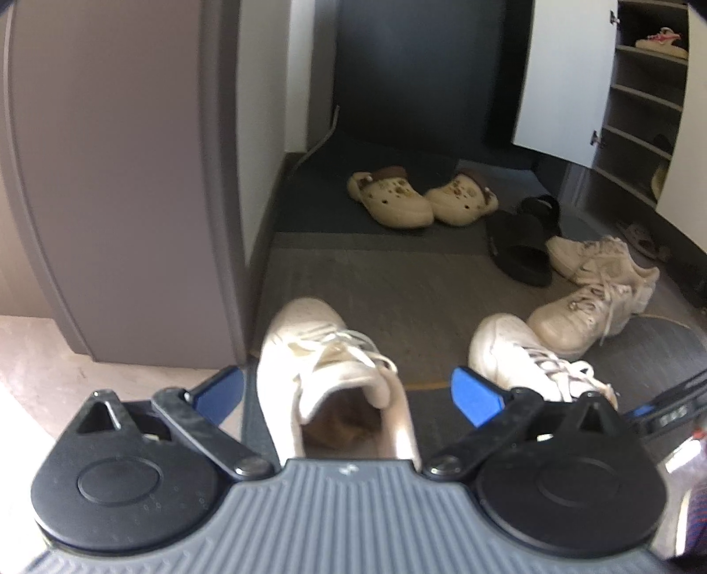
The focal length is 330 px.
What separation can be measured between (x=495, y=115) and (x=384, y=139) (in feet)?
1.499

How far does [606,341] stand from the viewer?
452 mm

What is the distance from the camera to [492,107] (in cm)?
103.7

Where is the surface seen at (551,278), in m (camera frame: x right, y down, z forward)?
(0.387, -0.031, 0.562)

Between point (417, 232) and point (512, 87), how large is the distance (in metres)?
0.881

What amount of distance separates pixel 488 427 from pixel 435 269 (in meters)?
0.511

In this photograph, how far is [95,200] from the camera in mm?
221

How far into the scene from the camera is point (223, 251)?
27.8cm

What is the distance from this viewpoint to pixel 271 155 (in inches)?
24.34

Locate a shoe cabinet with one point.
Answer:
(641,102)

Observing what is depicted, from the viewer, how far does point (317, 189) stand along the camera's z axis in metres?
0.799

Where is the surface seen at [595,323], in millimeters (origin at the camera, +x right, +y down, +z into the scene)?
(353, 43, 386)

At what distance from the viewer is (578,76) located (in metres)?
0.758

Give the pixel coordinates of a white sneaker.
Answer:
(327,371)

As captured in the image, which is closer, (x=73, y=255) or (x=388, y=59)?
(x=73, y=255)

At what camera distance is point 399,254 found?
0.594 m

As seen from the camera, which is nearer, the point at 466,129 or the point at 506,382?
the point at 506,382

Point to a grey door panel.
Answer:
(124,177)

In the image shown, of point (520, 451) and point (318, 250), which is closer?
point (520, 451)

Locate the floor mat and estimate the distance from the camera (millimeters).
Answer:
(398, 283), 528 millimeters

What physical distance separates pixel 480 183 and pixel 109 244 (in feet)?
2.476
